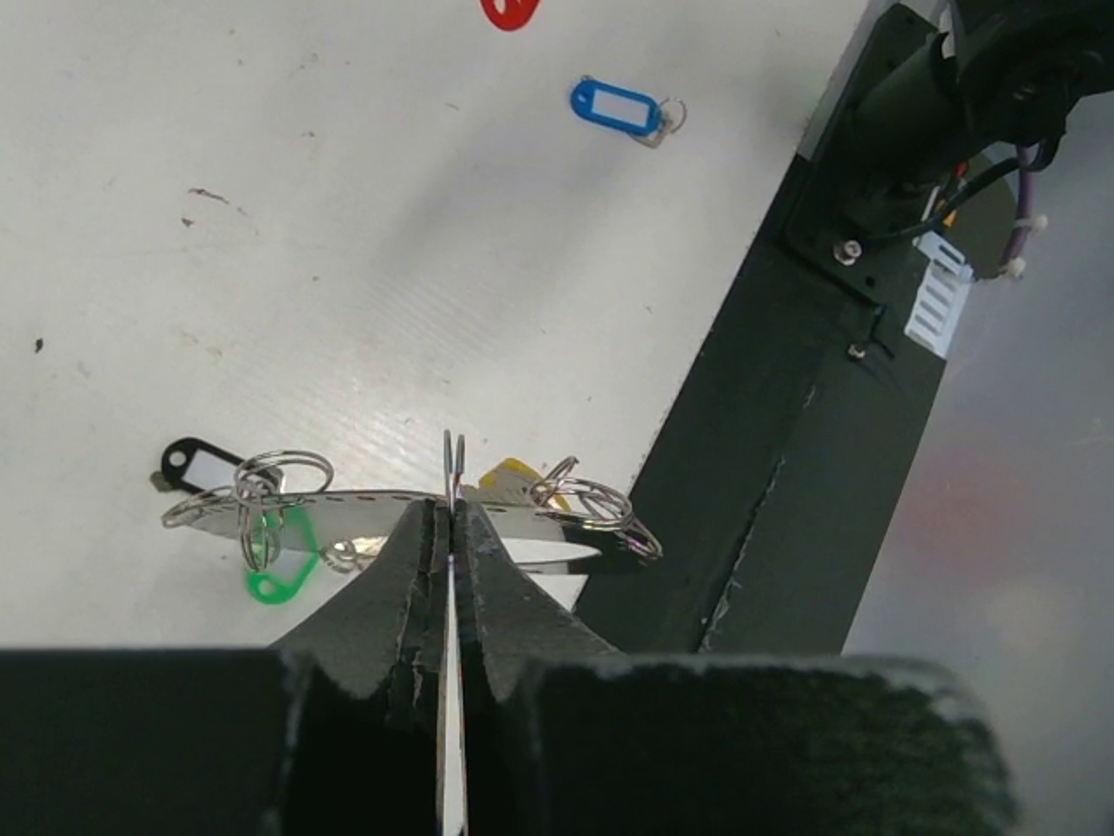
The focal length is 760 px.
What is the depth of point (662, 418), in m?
0.363
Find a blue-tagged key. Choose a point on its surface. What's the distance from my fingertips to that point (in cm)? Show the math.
Where the fingertips would meet: pixel (453, 520), depth ≈ 14.9 cm
Blue-tagged key: pixel (611, 105), depth ≈ 39.1 cm
Forward = object depth - fingertip depth = 39.1 - 14.9 = 24.2 cm
Right of the fingertips ≈ 8.0 cm
Down from the fingertips ≈ -18.5 cm
Distance = √(forward² + right² + down²) = √(24.2² + 8.0² + (-18.5)²) = 31.5 cm
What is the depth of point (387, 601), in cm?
9.2
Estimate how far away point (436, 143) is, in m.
0.367
